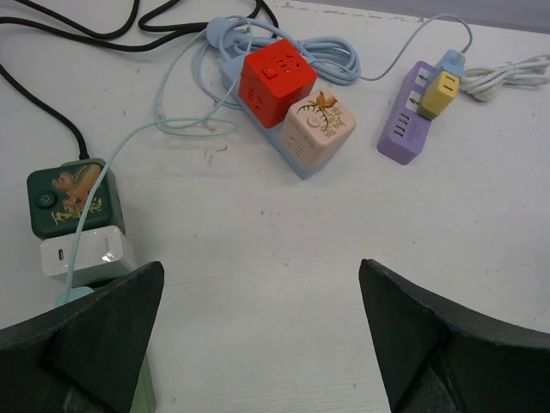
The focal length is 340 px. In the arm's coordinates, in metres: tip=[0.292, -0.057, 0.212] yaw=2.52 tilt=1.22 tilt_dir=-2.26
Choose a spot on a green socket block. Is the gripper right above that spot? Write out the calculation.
Green socket block: at (58, 191)
Spot straight below the gripper: (233, 306)
Gap right in the picture ≈ -0.143 m
Gap up in the picture ≈ 0.075 m
Picture right, in the arm's axes = (cos(yaw), sin(yaw)) = (cos(2.52), sin(2.52)) = (-0.813, 0.582)
Picture up, in the arm's axes = (-sin(yaw), cos(yaw)) = (-0.582, -0.813)
Move = gap right × picture right + gap up × picture up = -0.143 × (-0.813, 0.582) + 0.075 × (-0.582, -0.813) = (0.073, -0.144) m
Target = tip + move = (0.292, -0.057) + (0.073, -0.144) = (0.365, -0.201) m
Distance to move = √(0.073² + (-0.144)²) = 0.161 m
Lined up (within 0.02 m)? 0.161 ≥ 0.02, so no
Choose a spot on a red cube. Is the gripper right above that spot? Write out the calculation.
Red cube: at (278, 77)
Spot straight below the gripper: (233, 306)
Gap right in the picture ≈ 0.029 m
Gap up in the picture ≈ 0.215 m
Picture right, in the arm's axes = (cos(yaw), sin(yaw)) = (cos(2.52), sin(2.52)) = (-0.813, 0.582)
Picture up, in the arm's axes = (-sin(yaw), cos(yaw)) = (-0.582, -0.813)
Move = gap right × picture right + gap up × picture up = 0.029 × (-0.813, 0.582) + 0.215 × (-0.582, -0.813) = (-0.149, -0.158) m
Target = tip + move = (0.292, -0.057) + (-0.149, -0.158) = (0.143, -0.215) m
Distance to move = √((-0.149)² + (-0.158)²) = 0.217 m
Lined up (within 0.02 m)? 0.217 ≥ 0.02, so no
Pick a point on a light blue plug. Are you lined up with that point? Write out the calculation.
Light blue plug: at (445, 64)
Spot straight below the gripper: (233, 306)
Gap right in the picture ≈ 0.250 m
Gap up in the picture ≈ 0.291 m
Picture right, in the arm's axes = (cos(yaw), sin(yaw)) = (cos(2.52), sin(2.52)) = (-0.813, 0.582)
Picture up, in the arm's axes = (-sin(yaw), cos(yaw)) = (-0.582, -0.813)
Move = gap right × picture right + gap up × picture up = 0.250 × (-0.813, 0.582) + 0.291 × (-0.582, -0.813) = (-0.373, -0.091) m
Target = tip + move = (0.292, -0.057) + (-0.373, -0.091) = (-0.081, -0.148) m
Distance to move = √((-0.373)² + (-0.091)²) = 0.384 m
Lined up (within 0.02 m)? 0.384 ≥ 0.02, so no
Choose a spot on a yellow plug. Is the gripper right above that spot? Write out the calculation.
Yellow plug: at (442, 90)
Spot straight below the gripper: (233, 306)
Gap right in the picture ≈ 0.232 m
Gap up in the picture ≈ 0.244 m
Picture right, in the arm's axes = (cos(yaw), sin(yaw)) = (cos(2.52), sin(2.52)) = (-0.813, 0.582)
Picture up, in the arm's axes = (-sin(yaw), cos(yaw)) = (-0.582, -0.813)
Move = gap right × picture right + gap up × picture up = 0.232 × (-0.813, 0.582) + 0.244 × (-0.582, -0.813) = (-0.331, -0.063) m
Target = tip + move = (0.292, -0.057) + (-0.331, -0.063) = (-0.039, -0.120) m
Distance to move = √((-0.331)² + (-0.063)²) = 0.337 m
Lined up (within 0.02 m)? 0.337 ≥ 0.02, so no
